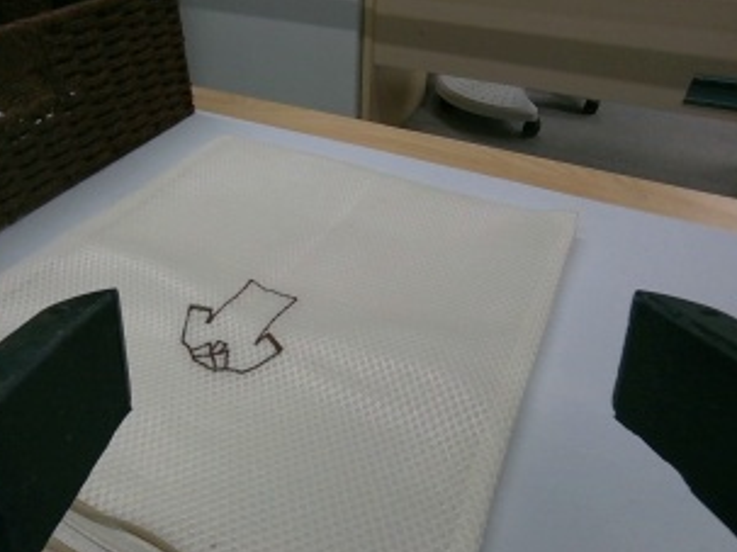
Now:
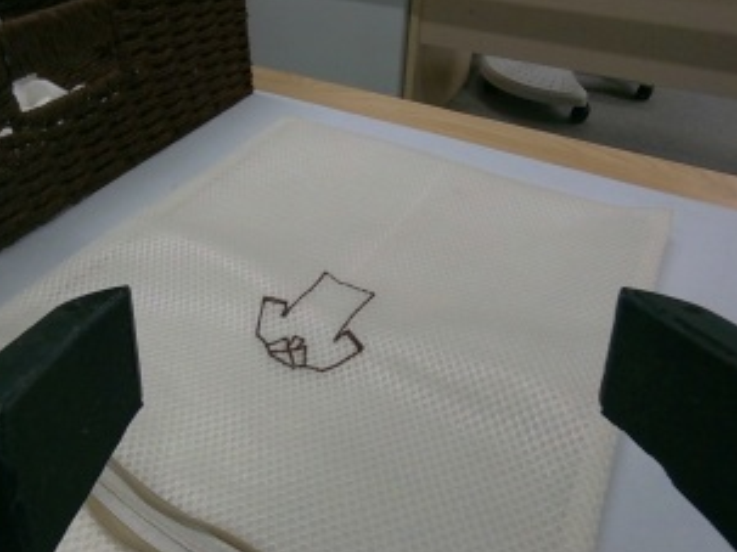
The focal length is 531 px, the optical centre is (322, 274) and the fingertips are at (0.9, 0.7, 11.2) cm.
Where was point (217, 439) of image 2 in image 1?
[137, 441]
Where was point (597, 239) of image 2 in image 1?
[509, 241]
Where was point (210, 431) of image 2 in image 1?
[130, 434]
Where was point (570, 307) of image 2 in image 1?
[480, 304]
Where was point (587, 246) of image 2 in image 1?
[499, 248]
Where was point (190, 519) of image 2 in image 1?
[105, 517]
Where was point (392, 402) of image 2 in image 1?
[308, 399]
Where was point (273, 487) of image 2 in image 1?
[188, 483]
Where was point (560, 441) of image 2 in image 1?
[461, 426]
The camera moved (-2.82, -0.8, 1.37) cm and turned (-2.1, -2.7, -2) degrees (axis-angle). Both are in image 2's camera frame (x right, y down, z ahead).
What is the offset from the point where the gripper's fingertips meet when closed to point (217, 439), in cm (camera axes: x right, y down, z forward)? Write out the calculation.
Same point in image 1: (137, 441)
Lens distortion: small
Corrected for the turn = (137, 441) rotated by (2.1, 2.7, 2) degrees = (161, 412)
Parallax in x = 161 - 217 = -56 px
Pixels from centre = 161 - 322 = -161 px
Depth = (focal length * move right - pixels from centre * move ahead) / parallax = (531 * (-2.82) - (-161) * 1.37) / (-56) = (-1497.42 - (-220.57)) / (-56) = -1276.85 / (-56) = 22.8 cm
Right of the camera = (x - centre x) * depth / focal length = (217 - 322) * 22.8 / 531 = -4.5 cm
Down from the camera = (y - centre y) * depth / focal length = (439 - 274) * 22.8 / 531 = 7.1 cm
Offset = (right, down, depth) - fingertips = (-4.5, 7.1, 22.8) - (0.9, 0.7, 11.2) = (-5.4, 6.4, 11.6) cm
Would the fingertips close on that exact spot? no
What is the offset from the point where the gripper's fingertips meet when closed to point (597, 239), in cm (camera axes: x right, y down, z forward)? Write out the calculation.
Same point in image 1: (509, 241)
Lens distortion: small
Corrected for the turn = (509, 241) rotated by (2.1, 2.7, 2) degrees = (540, 228)
Parallax in x = 540 - 597 = -57 px
Pixels from centre = 540 - 322 = 218 px
Depth = (focal length * move right - pixels from centre * move ahead) / parallax = (531 * (-2.82) - 218 * 1.37) / (-57) = (-1497.42 - 298.66) / (-57) = -1796.08 / (-57) = 31.5 cm
Right of the camera = (x - centre x) * depth / focal length = (597 - 322) * 31.5 / 531 = 16.3 cm
Down from the camera = (y - centre y) * depth / focal length = (239 - 274) * 31.5 / 531 = -2.1 cm
Offset = (right, down, depth) - fingertips = (16.3, -2.1, 31.5) - (0.9, 0.7, 11.2) = (15.4, -2.8, 20.3) cm
Would the fingertips close on that exact spot? no
